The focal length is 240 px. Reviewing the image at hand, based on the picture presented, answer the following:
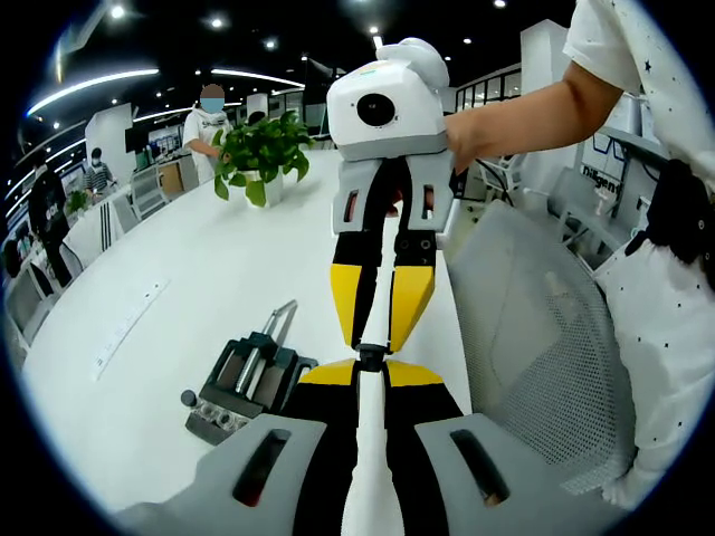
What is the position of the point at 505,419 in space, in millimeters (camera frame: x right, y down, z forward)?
(156, 177, 185)

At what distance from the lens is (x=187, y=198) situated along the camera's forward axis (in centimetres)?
87.6

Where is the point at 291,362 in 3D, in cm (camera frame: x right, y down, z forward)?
(-8.6, 11.8, 24.6)

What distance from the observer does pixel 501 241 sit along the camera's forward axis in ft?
1.046

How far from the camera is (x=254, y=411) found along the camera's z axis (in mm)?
173

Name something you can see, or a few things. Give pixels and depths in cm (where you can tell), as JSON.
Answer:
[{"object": "grey mesh chair", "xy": [547, 336]}, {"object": "potted plant", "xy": [259, 151], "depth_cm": 57.8}, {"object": "stopper", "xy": [369, 355], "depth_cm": 12.0}]

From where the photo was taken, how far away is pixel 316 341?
30.1 cm

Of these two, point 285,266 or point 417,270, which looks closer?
point 417,270

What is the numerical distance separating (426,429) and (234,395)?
21.5 cm

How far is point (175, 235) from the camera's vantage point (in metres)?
0.561

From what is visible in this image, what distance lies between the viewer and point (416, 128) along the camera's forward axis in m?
0.131

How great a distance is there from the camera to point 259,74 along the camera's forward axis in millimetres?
4041

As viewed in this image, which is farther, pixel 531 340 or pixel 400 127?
pixel 531 340

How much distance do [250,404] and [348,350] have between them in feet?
0.477

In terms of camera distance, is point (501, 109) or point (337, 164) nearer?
point (501, 109)

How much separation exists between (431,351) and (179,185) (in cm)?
535.2

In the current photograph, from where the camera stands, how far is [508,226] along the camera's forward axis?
312mm

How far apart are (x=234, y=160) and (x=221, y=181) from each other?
0.072 metres
